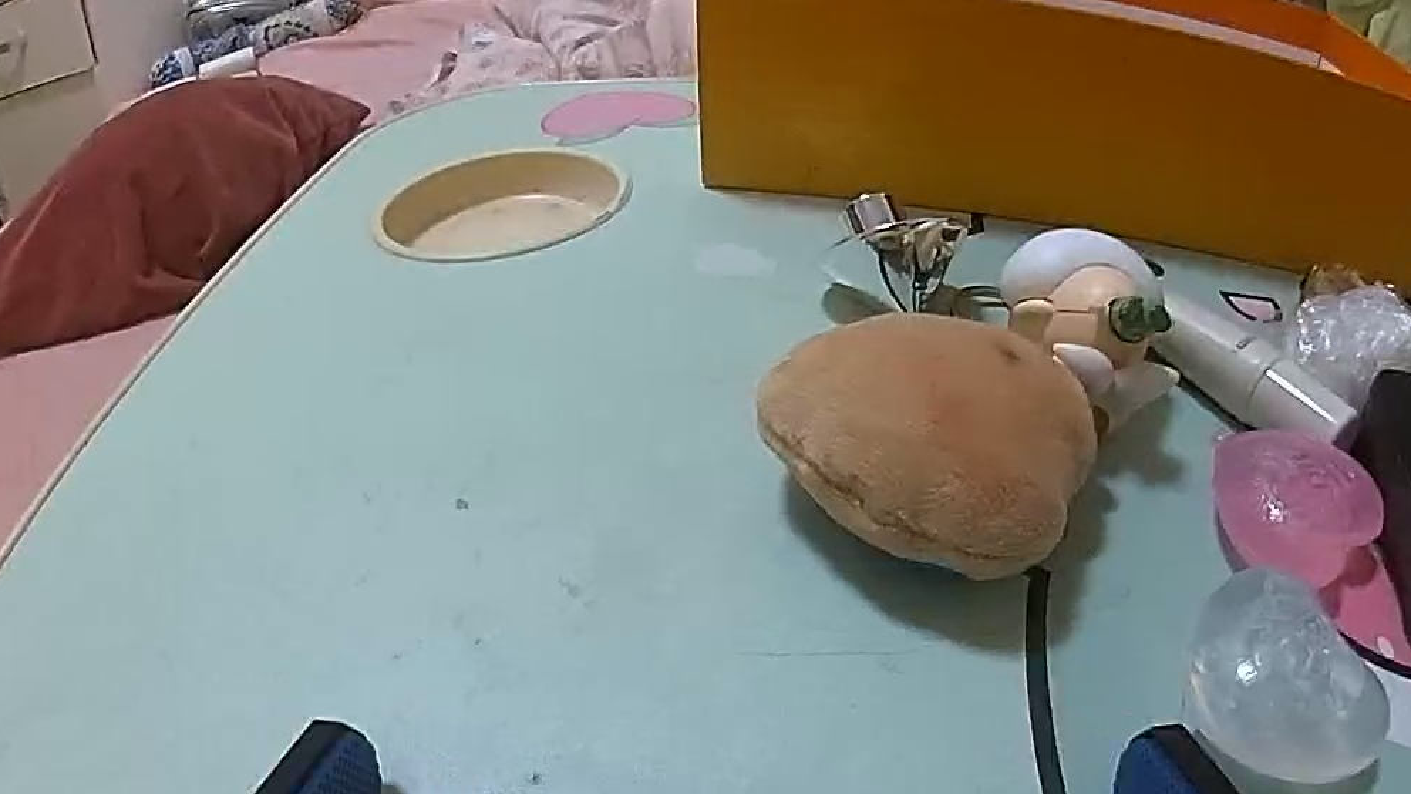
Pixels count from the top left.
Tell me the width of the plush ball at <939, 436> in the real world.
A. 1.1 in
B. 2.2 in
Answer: B
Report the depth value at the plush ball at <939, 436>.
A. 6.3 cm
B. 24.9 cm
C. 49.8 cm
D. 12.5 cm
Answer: D
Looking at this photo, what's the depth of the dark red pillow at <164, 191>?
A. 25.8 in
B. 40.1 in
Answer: A
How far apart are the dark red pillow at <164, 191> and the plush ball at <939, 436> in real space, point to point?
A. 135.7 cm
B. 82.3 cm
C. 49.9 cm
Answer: B
